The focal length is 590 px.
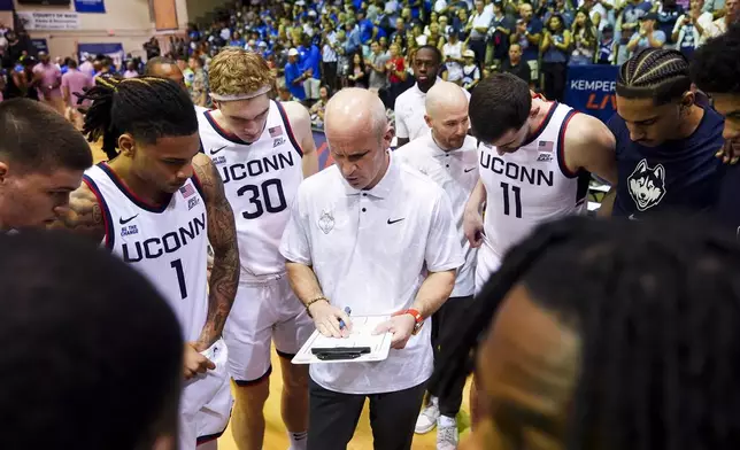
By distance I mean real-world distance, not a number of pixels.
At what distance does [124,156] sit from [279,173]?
3.30ft

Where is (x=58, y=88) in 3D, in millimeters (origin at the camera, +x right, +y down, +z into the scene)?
(-8118, -3543, 15305)

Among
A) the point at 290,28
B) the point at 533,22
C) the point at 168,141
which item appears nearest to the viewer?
the point at 168,141

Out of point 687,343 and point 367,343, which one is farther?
point 367,343

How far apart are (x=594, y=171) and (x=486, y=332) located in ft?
6.80

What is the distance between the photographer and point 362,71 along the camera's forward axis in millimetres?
12883

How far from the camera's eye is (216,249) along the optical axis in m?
2.41

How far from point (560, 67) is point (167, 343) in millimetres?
9383

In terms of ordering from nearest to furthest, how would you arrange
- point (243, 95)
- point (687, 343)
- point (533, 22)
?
point (687, 343)
point (243, 95)
point (533, 22)

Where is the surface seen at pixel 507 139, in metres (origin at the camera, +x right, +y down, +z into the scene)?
(0.63, -0.39, 2.69)

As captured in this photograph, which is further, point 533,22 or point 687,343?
point 533,22

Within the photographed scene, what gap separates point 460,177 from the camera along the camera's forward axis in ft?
11.0

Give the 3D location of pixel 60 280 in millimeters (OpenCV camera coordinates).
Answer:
(-309, 56, 586)

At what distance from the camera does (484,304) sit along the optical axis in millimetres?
880

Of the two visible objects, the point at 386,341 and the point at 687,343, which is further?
the point at 386,341

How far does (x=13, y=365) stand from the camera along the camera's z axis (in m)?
0.54

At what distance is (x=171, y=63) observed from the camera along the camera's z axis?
4.01 metres

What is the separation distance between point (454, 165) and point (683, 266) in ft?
9.08

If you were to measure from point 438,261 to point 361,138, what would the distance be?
568 millimetres

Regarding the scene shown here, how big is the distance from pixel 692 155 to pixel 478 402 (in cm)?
184

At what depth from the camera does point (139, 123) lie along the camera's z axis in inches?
77.3

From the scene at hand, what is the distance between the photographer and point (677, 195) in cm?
225

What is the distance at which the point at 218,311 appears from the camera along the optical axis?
2.33 m
